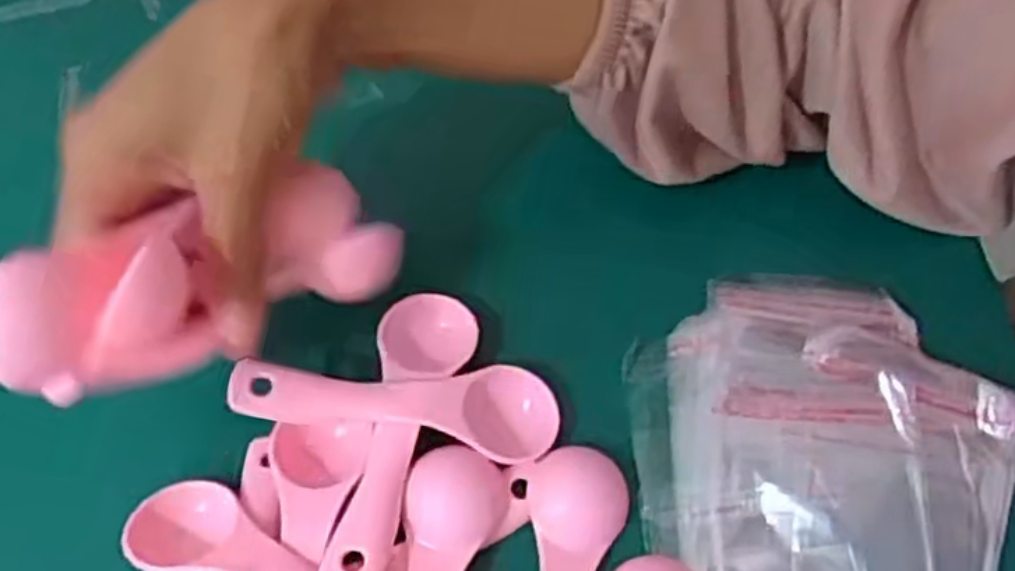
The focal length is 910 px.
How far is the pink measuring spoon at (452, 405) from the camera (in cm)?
32.0
